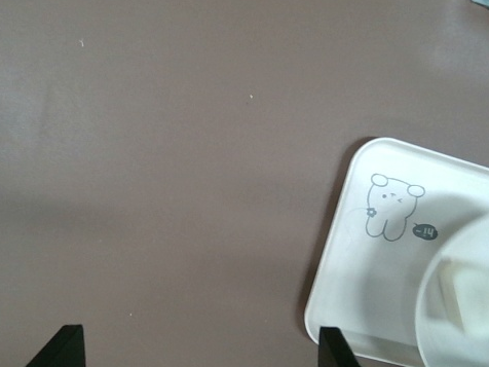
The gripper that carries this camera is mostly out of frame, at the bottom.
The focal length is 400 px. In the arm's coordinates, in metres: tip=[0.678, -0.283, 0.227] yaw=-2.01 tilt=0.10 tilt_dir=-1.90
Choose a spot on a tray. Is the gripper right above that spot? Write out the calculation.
Tray: pixel (409, 194)
Going straight down, the gripper lands at: (193, 244)
Offset right in the image ≈ 0.218 m
Offset up in the image ≈ 0.045 m
Image right, in the arm's axes = (cos(yaw), sin(yaw)) = (cos(-2.01), sin(-2.01)) = (-0.425, -0.905)
Image up, in the arm's axes = (-sin(yaw), cos(yaw)) = (0.905, -0.425)
Move = offset right * image right + offset up * image up = 0.218 * (-0.425, -0.905) + 0.045 * (0.905, -0.425) = (-0.052, -0.216) m
Goal = tip + move = (0.678, -0.283) + (-0.052, -0.216) = (0.626, -0.499) m
Length of the move = sqrt((-0.052)^2 + (-0.216)^2) = 0.222 m
Lined up (within 0.02 m)? 0.222 >= 0.02, so no
